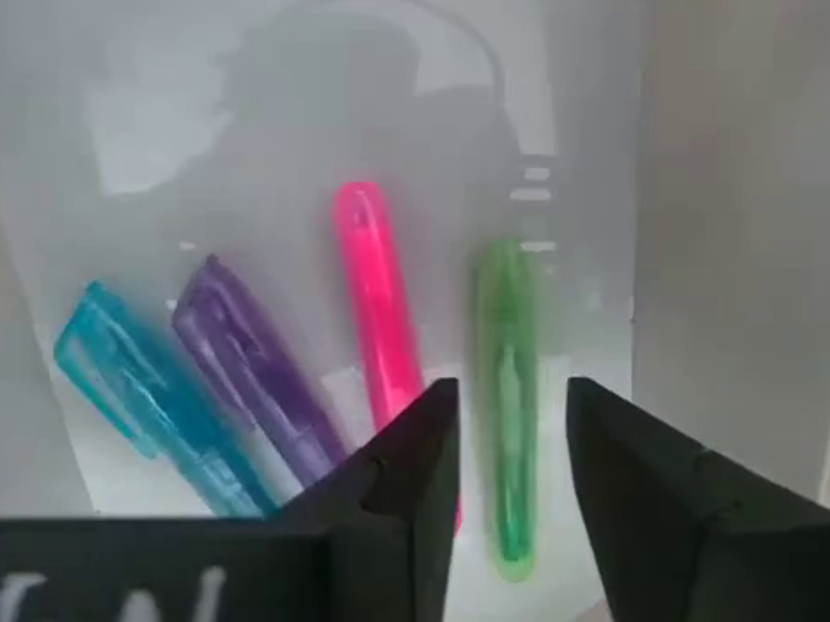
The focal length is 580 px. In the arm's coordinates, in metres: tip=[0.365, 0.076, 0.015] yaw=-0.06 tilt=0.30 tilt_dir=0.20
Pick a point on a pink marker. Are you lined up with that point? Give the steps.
Pink marker: pixel (392, 367)
Going straight down, the gripper lands at: (486, 371)
Offset right in the picture ≈ -0.021 m
Offset up in the picture ≈ 0.004 m
Picture right, in the arm's axes = (cos(yaw), sin(yaw)) = (cos(-0.06), sin(-0.06)) = (0.998, -0.060)
Picture up, in the arm's axes = (-sin(yaw), cos(yaw)) = (0.060, 0.998)
Move = offset right * picture right + offset up * picture up = -0.021 * (0.998, -0.060) + 0.004 * (0.060, 0.998) = (-0.021, 0.005) m
New position = tip + move = (0.365, 0.076) + (-0.021, 0.005) = (0.344, 0.081) m
Length of the move = sqrt((-0.021)^2 + 0.005^2) = 0.022 m
Lined up (within 0.02 m)? 0.022 >= 0.02, so no
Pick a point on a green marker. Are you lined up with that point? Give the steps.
Green marker: pixel (506, 277)
Going straight down, the gripper lands at: (486, 371)
Offset right in the picture ≈ 0.004 m
Offset up in the picture ≈ 0.021 m
Picture right, in the arm's axes = (cos(yaw), sin(yaw)) = (cos(-0.06), sin(-0.06)) = (0.998, -0.060)
Picture up, in the arm's axes = (-sin(yaw), cos(yaw)) = (0.060, 0.998)
Move = offset right * picture right + offset up * picture up = 0.004 * (0.998, -0.060) + 0.021 * (0.060, 0.998) = (0.005, 0.021) m
New position = tip + move = (0.365, 0.076) + (0.005, 0.021) = (0.370, 0.097) m
Length of the move = sqrt(0.005^2 + 0.021^2) = 0.022 m
Lined up (within 0.02 m)? 0.022 >= 0.02, so no
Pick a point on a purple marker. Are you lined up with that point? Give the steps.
Purple marker: pixel (231, 339)
Going straight down, the gripper lands at: (486, 371)
Offset right in the picture ≈ -0.052 m
Offset up in the picture ≈ 0.013 m
Picture right, in the arm's axes = (cos(yaw), sin(yaw)) = (cos(-0.06), sin(-0.06)) = (0.998, -0.060)
Picture up, in the arm's axes = (-sin(yaw), cos(yaw)) = (0.060, 0.998)
Move = offset right * picture right + offset up * picture up = -0.052 * (0.998, -0.060) + 0.013 * (0.060, 0.998) = (-0.051, 0.016) m
New position = tip + move = (0.365, 0.076) + (-0.051, 0.016) = (0.314, 0.092) m
Length of the move = sqrt((-0.051)^2 + 0.016^2) = 0.053 m
Lined up (within 0.02 m)? 0.053 >= 0.02, so no
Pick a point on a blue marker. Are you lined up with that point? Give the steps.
Blue marker: pixel (116, 362)
Going straight down, the gripper lands at: (486, 371)
Offset right in the picture ≈ -0.073 m
Offset up in the picture ≈ 0.010 m
Picture right, in the arm's axes = (cos(yaw), sin(yaw)) = (cos(-0.06), sin(-0.06)) = (0.998, -0.060)
Picture up, in the arm's axes = (-sin(yaw), cos(yaw)) = (0.060, 0.998)
Move = offset right * picture right + offset up * picture up = -0.073 * (0.998, -0.060) + 0.010 * (0.060, 0.998) = (-0.072, 0.014) m
New position = tip + move = (0.365, 0.076) + (-0.072, 0.014) = (0.293, 0.090) m
Length of the move = sqrt((-0.072)^2 + 0.014^2) = 0.073 m
Lined up (within 0.02 m)? 0.073 >= 0.02, so no
